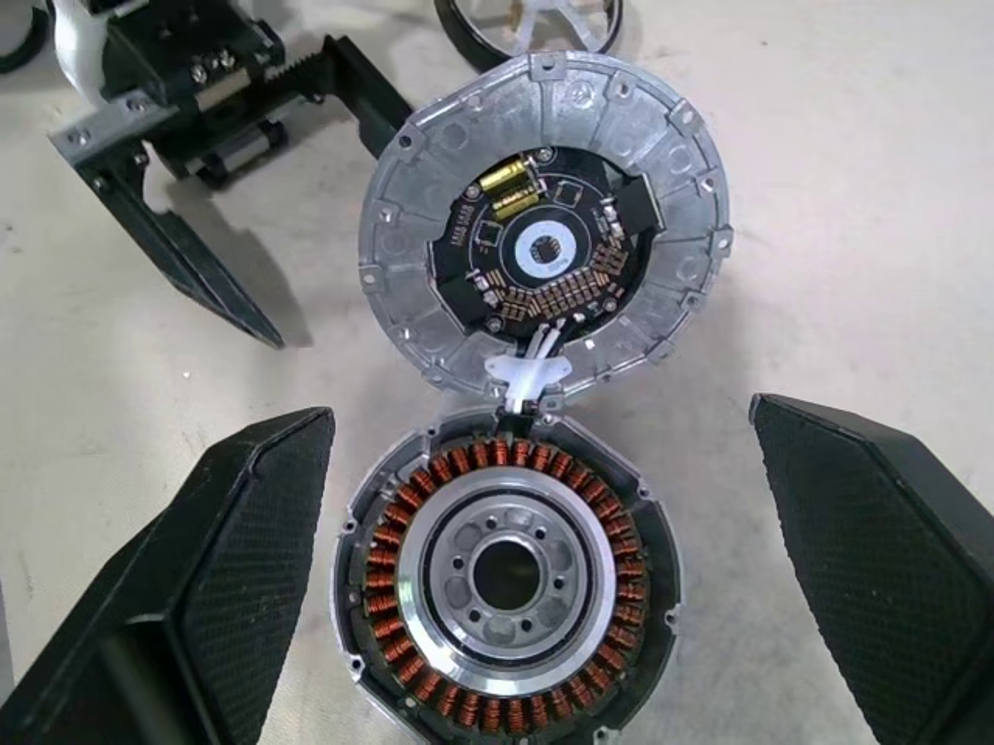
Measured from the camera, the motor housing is 154mm away.
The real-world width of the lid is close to 87mm.
